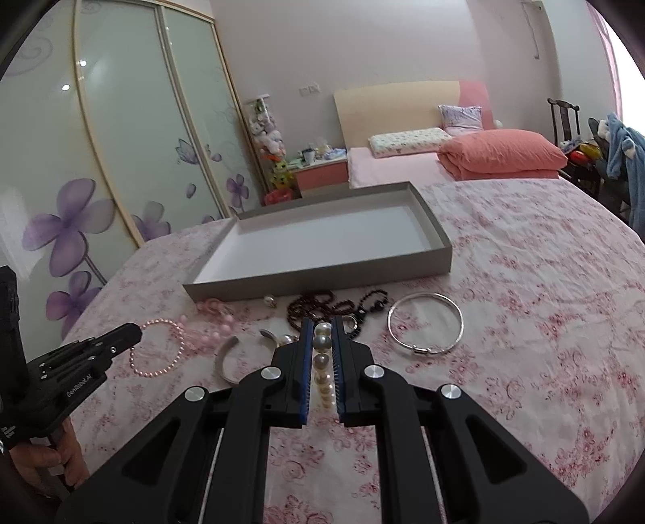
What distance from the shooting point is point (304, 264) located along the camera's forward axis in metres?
0.32

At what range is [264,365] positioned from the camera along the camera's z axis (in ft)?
0.67

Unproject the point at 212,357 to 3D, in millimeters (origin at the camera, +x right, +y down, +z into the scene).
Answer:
(-112, 98, 223)

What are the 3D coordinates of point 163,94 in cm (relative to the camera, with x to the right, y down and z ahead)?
(-96.8, -102.2, 102.3)

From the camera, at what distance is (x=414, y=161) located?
147.4 centimetres

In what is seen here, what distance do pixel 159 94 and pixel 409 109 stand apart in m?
1.92

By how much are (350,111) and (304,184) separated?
76.9 cm

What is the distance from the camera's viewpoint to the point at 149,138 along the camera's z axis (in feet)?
3.21

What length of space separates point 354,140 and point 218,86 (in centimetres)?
130.8

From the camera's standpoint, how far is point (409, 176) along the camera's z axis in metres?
1.29

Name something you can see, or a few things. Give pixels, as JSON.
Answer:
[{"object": "small pink pearl bracelet", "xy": [159, 349]}]

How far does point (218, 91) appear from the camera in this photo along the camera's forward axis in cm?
159.4

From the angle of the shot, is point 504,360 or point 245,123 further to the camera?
point 245,123

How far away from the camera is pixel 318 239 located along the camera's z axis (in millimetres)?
359

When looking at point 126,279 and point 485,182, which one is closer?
point 485,182

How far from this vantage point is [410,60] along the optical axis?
1547 mm

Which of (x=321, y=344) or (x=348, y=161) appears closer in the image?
(x=321, y=344)

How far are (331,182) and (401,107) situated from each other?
3.067ft
